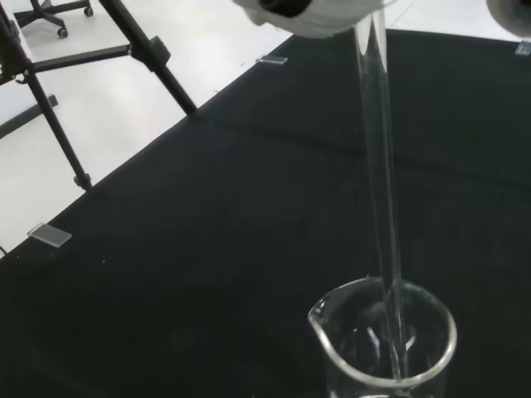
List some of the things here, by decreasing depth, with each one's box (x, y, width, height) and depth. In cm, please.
1. clear tape piece: [256, 56, 32, 10]; 76.3 cm
2. black tripod: [0, 0, 197, 191]; 62.5 cm
3. clear tape piece: [27, 223, 45, 25]; 49.6 cm
4. clear glass beaker: [309, 278, 148, 120]; 29.0 cm

